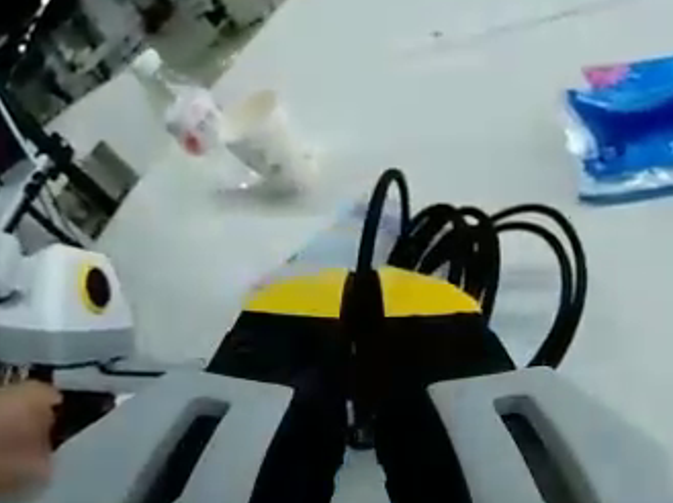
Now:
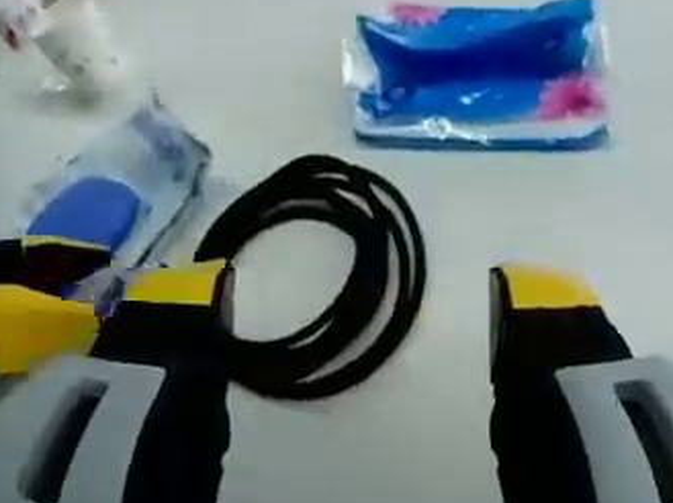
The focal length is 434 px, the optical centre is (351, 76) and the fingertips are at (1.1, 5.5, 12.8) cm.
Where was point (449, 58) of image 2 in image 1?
[651, 114]
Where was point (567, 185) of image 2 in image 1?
out of view
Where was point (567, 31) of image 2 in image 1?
out of view
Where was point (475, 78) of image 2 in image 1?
out of view
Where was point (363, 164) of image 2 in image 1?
[591, 224]
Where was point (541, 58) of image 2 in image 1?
out of view
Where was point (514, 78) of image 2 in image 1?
out of view
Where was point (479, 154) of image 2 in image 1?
out of view
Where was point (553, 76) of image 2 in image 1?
out of view
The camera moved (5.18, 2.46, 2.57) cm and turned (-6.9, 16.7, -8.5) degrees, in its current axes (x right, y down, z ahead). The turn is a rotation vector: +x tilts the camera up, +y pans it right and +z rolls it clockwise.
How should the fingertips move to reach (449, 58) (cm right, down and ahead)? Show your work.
In image 1: (651, 114)
Lens distortion: too large to triangulate
Estimated depth ≈ 22.2 cm
Right of the camera = (x − centre x) × depth / focal length = (449 − 351) × 22.2 / 434 = 5.0 cm
Down from the camera = (y − centre y) × depth / focal length = (58 − 76) × 22.2 / 434 = -0.9 cm
From the fingertips = (right, down, depth) − fingertips = (5.0, -0.9, 22.2) − (1.1, 5.5, 12.8) = (3.9, -6.4, 9.4) cm
Is that point where the fingertips would close? no
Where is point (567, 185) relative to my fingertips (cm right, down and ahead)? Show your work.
In image 1: out of view, so can't triangulate
Estimated depth ≈ 17.2 cm
Right of the camera ≈ 9.6 cm
Down from the camera ≈ 4.8 cm
From the fingertips = (right, down, depth) − fingertips = (9.6, 4.8, 17.2) − (1.1, 5.5, 12.8) = (8.5, -0.7, 4.4) cm
Is that point where the fingertips would close? no
